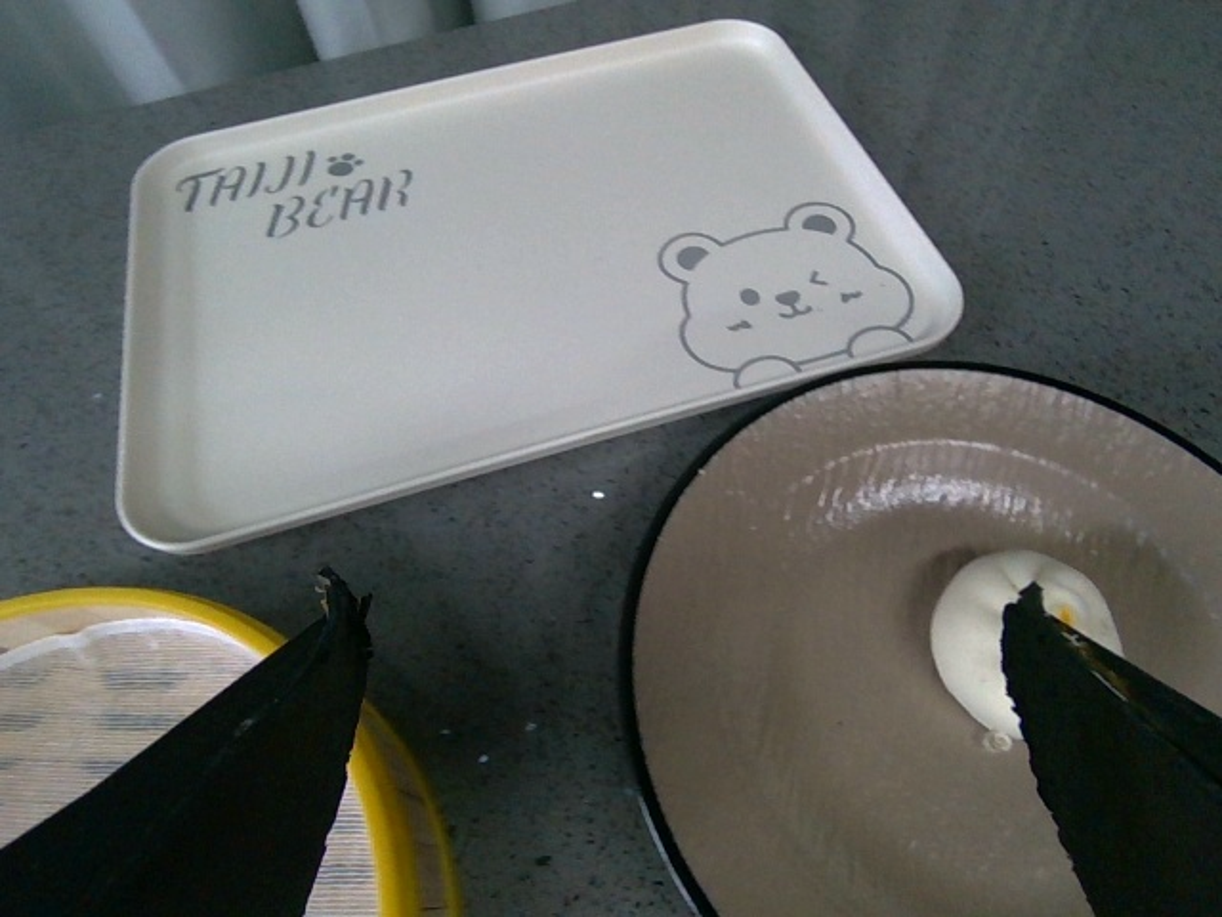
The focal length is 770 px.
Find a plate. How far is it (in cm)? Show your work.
Location: (405, 291)
Endpoints: (124, 364), (867, 156)
Apparent size = sqrt((867 - 124)^2 + (364 - 156)^2) = 772 px
Actual size ≈ 37.4 cm
Distance from the camera = focal length * actual size / apparent size = 770 * 37.4 / 772 = 37.3 cm
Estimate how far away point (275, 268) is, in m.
0.389
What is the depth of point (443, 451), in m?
0.318
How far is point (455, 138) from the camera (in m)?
0.437
